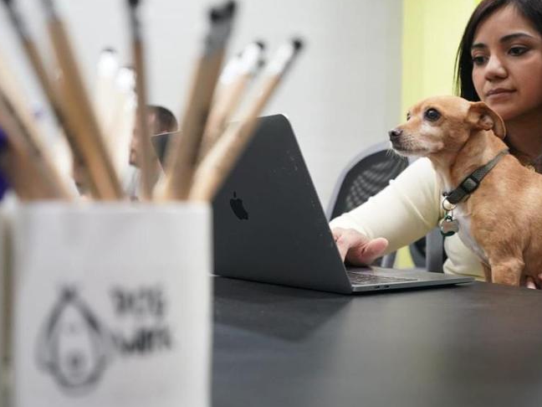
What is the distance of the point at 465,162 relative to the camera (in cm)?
145

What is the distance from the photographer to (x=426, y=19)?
3.05 m

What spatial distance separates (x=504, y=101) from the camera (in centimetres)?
142

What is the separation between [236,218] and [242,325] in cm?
28

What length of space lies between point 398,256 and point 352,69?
0.93m

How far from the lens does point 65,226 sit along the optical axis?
8.1 inches

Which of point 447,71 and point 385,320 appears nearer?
point 385,320

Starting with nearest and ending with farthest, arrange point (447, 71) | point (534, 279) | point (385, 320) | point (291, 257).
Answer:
point (385, 320) < point (291, 257) < point (534, 279) < point (447, 71)

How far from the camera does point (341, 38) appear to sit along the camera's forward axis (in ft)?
10.1

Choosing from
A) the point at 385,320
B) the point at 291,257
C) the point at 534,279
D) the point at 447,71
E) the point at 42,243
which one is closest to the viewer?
the point at 42,243

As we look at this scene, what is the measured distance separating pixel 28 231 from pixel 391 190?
124cm

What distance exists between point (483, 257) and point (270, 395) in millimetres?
1174

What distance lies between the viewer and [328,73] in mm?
3045

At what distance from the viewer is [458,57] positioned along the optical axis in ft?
5.01

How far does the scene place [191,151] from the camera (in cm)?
21

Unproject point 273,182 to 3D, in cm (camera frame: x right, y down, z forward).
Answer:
(0, -2, 66)

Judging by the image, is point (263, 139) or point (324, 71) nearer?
point (263, 139)

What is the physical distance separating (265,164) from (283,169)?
0.03 meters

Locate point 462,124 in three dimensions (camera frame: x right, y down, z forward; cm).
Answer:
(43, -18, 143)

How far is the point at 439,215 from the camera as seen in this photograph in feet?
4.79

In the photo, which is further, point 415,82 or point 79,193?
point 415,82

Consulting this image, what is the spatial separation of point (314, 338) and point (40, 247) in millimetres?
290

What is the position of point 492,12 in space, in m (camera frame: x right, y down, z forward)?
(0.48, -0.41, 1.40)
